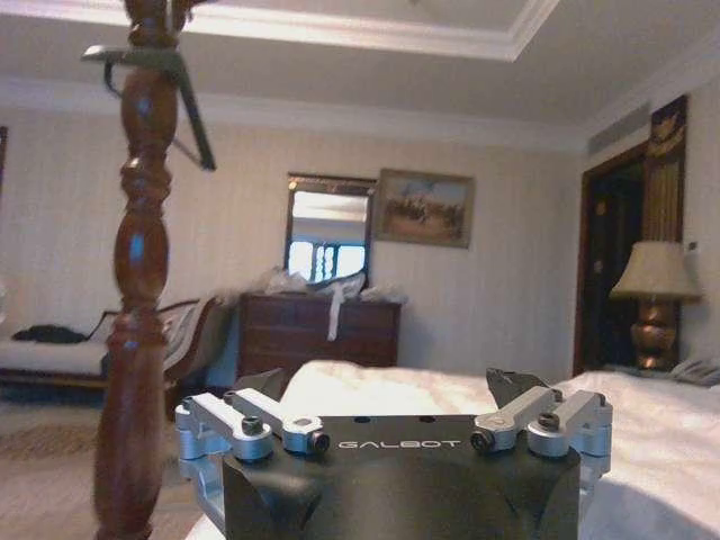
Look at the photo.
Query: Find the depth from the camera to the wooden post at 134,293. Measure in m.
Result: The camera is 0.679 metres from the wooden post at 134,293.
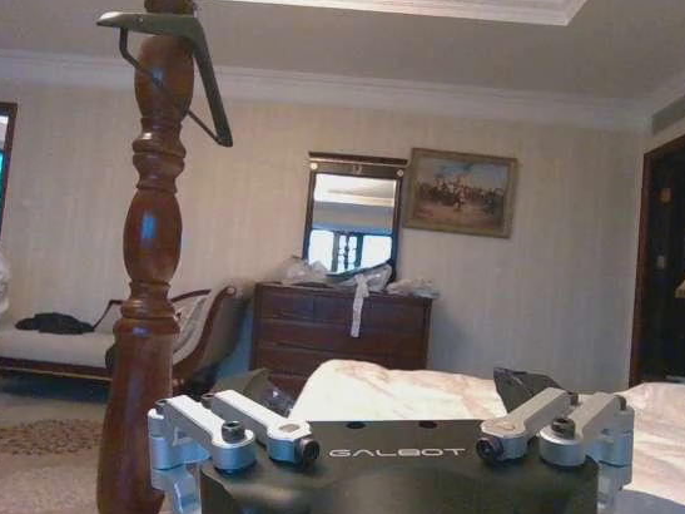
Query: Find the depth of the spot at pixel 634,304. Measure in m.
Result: The camera is 3.585 metres from the spot at pixel 634,304.
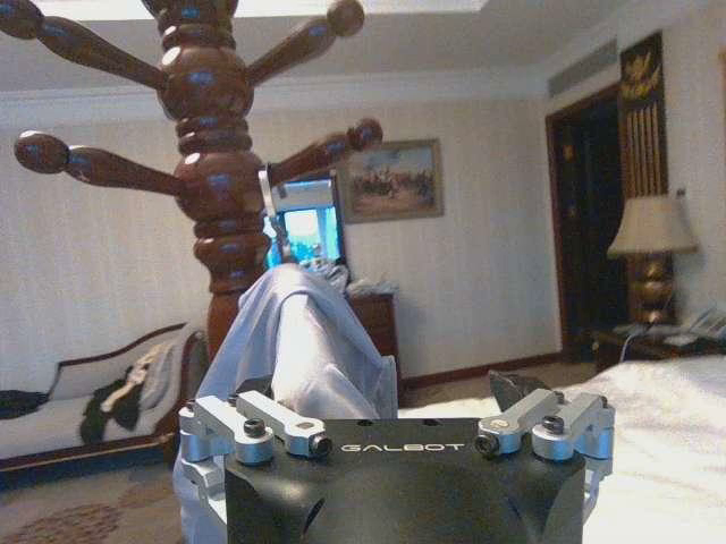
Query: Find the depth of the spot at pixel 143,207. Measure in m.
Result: The camera is 3.233 metres from the spot at pixel 143,207.
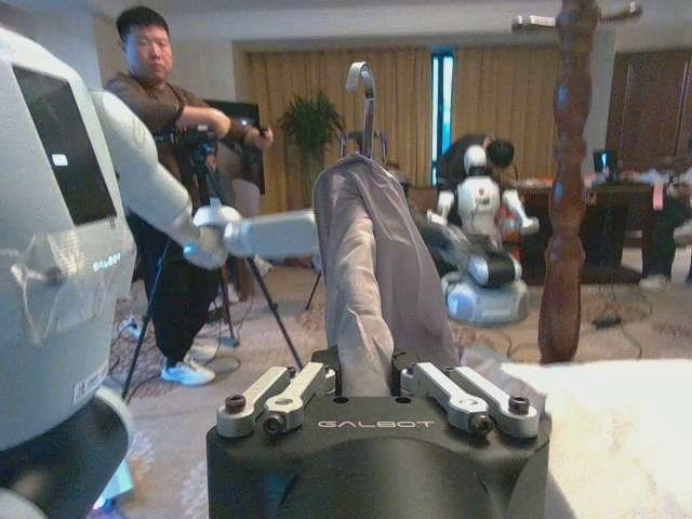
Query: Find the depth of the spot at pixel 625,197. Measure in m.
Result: The camera is 3.303 metres from the spot at pixel 625,197.
